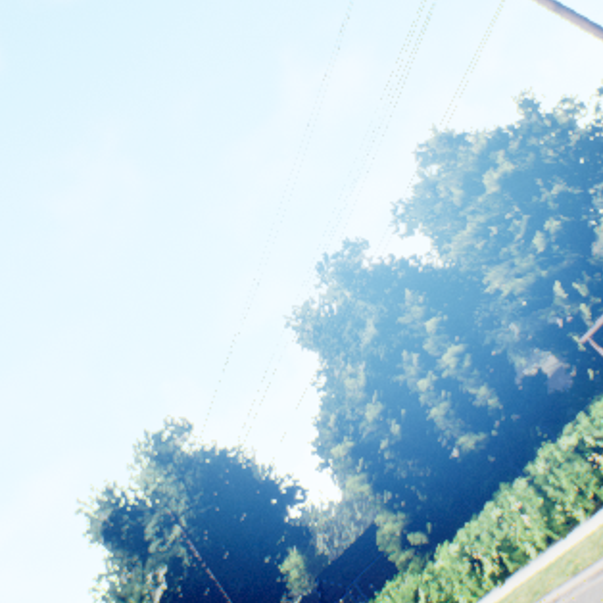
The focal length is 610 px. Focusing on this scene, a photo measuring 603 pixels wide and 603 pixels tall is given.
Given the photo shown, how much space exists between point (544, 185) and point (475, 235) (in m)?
7.03

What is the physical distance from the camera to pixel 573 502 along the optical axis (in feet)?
52.9

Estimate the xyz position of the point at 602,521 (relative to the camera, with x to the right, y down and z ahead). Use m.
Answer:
(6.76, 4.80, 14.32)

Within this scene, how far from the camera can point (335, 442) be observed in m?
44.9

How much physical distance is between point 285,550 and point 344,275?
28.6 meters

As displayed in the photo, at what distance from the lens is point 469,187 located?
53286 mm

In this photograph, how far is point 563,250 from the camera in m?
47.8

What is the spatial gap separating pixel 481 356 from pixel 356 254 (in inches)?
817

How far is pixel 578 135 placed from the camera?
165 ft

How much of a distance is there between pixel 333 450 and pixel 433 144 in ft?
93.4

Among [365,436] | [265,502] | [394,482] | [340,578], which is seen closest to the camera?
[394,482]

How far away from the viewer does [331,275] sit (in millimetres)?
60734

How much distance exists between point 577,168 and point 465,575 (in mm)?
39937

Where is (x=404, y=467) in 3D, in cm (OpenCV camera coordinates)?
(741, 1140, 4518)

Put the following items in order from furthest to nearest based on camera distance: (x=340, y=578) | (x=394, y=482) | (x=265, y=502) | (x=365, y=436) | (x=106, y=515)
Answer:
(x=365, y=436), (x=265, y=502), (x=106, y=515), (x=340, y=578), (x=394, y=482)

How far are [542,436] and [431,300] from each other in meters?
22.7

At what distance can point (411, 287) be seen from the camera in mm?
65795

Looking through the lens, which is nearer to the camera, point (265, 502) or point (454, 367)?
point (454, 367)

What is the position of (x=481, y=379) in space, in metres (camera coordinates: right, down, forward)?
(14.55, 5.93, 50.13)

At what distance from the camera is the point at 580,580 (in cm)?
1243

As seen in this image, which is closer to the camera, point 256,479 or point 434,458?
point 434,458

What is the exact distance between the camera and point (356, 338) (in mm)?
65127

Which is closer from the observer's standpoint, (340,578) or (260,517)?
(340,578)
